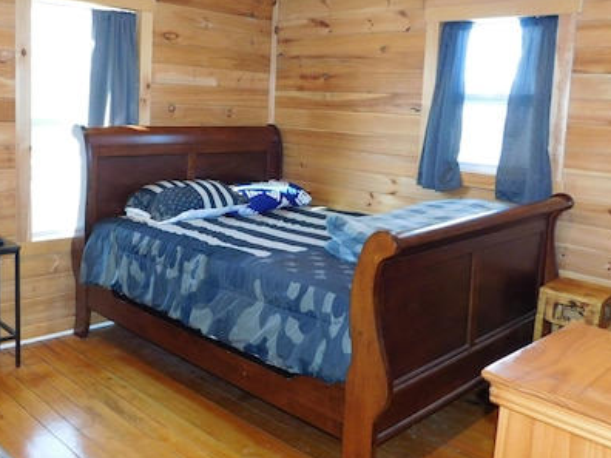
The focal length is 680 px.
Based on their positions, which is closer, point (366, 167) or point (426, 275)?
point (426, 275)

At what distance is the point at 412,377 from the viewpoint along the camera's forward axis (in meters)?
2.65

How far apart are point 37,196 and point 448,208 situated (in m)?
2.30

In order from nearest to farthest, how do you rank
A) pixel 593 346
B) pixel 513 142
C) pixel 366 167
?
pixel 593 346 → pixel 513 142 → pixel 366 167

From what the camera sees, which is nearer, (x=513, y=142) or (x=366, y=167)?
(x=513, y=142)

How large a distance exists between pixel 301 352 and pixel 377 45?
7.65 ft

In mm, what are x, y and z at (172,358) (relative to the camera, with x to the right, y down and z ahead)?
(-733, 708, 3752)

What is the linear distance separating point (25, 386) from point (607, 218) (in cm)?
296

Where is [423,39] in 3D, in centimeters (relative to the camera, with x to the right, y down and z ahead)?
(69, -111, 401)

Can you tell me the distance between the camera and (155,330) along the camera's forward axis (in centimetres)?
347

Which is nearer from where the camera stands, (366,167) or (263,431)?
(263,431)

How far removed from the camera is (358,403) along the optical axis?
2485mm

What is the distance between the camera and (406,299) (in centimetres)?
256

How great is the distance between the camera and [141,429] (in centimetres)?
298

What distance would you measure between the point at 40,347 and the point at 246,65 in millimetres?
2292

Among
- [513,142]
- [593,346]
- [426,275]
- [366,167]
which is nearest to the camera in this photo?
[593,346]

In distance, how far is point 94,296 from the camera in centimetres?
388

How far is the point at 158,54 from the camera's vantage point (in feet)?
13.6

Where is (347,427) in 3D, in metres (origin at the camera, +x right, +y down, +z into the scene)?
(0.15, 0.72, 2.54)

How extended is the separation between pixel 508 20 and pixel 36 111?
2.66 metres

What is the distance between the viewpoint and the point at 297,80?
4.77 metres

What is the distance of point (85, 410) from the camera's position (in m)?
3.09

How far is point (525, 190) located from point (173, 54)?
225 cm
